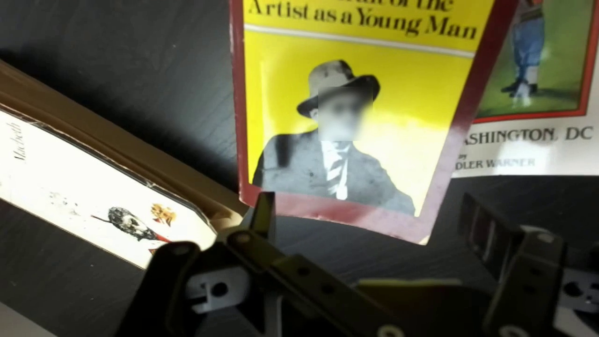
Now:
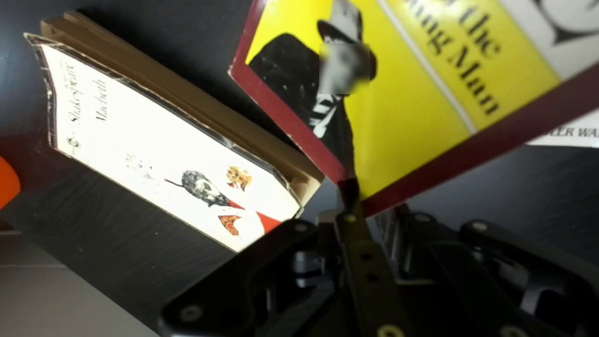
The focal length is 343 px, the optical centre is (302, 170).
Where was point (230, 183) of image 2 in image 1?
[156, 219]
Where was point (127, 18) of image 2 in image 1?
[42, 61]
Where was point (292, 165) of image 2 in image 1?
[215, 201]
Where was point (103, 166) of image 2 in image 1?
[27, 203]
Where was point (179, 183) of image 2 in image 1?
[106, 219]
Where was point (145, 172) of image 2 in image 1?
[70, 209]
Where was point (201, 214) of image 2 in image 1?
[132, 248]
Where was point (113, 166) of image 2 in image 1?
[37, 203]
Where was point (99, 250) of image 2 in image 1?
[33, 283]
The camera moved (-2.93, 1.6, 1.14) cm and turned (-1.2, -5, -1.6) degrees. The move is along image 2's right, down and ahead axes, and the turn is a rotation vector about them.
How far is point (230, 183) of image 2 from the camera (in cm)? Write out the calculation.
Same point in image 1: (156, 219)
Lens distortion: small
With the camera's turn undone = (156, 219) rotated by (1.2, 5, 1.6) degrees = (189, 207)
Parallax in x = 189 - 230 = -41 px
Pixels from centre = 189 - 302 = -113 px
Depth = (focal length × move right - pixels from centre × move ahead) / parallax = (343 × (-2.93) - (-113) × 1.14) / (-41) = (-1004.99 - (-128.82)) / (-41) = -876.17 / (-41) = 21.4 cm
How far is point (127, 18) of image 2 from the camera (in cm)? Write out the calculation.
Same point in image 1: (42, 61)
Lens distortion: small
With the camera's turn undone = (42, 61) rotated by (1.2, 5, 1.6) degrees = (88, 53)
Parallax in x = 88 - 127 = -39 px
Pixels from centre = 88 - 302 = -214 px
Depth = (focal length × move right - pixels from centre × move ahead) / parallax = (343 × (-2.93) - (-214) × 1.14) / (-39) = (-1004.99 - (-243.96)) / (-39) = -761.03 / (-39) = 19.5 cm
